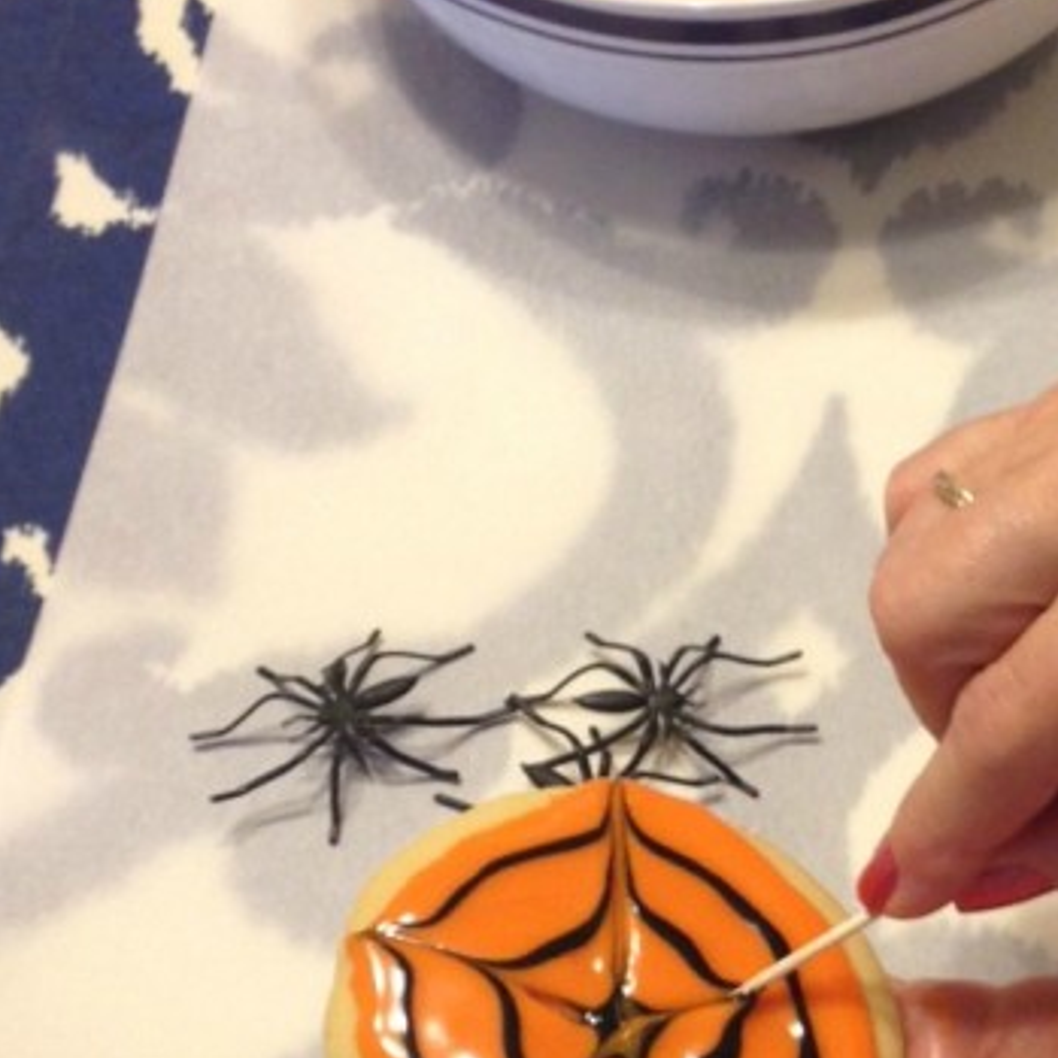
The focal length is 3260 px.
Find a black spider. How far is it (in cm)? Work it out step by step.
Position in the image: (647, 719)
Opposite edges: (516, 716), (810, 723)
Size in the image = sqrt((810 - 516)**2 + (723 - 716)**2) = 294 px
Physical size ~ 4.5 cm
Distance = focal length * physical size / size in the image = 3260 * 4.5 / 294 = 49.9 cm
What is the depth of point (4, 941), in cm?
49.5
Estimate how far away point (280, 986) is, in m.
0.492
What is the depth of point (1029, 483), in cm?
44.6
